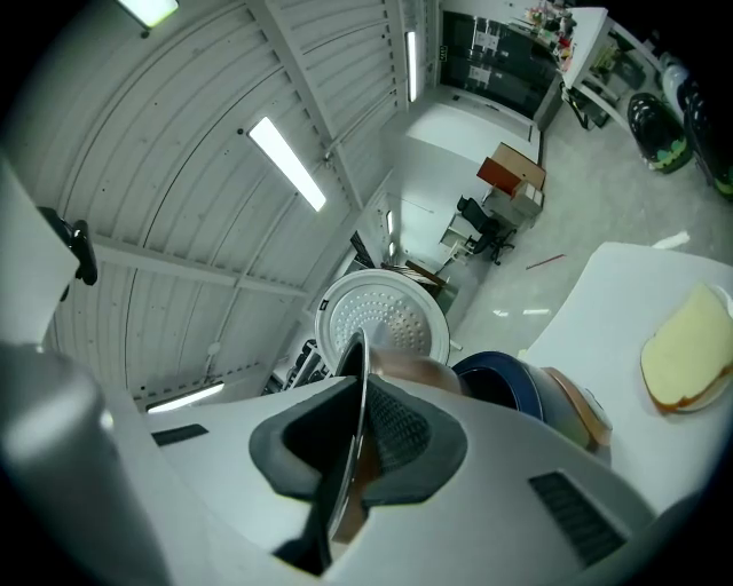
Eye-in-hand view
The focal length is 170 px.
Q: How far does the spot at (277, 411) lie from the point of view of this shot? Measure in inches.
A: 2.4 in.
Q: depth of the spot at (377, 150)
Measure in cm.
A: 275.0 cm.
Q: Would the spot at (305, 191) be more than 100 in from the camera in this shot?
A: No.
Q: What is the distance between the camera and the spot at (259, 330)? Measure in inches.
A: 110.3 in.
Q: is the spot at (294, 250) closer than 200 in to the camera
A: Yes.
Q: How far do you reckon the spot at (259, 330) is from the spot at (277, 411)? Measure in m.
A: 3.366 m.
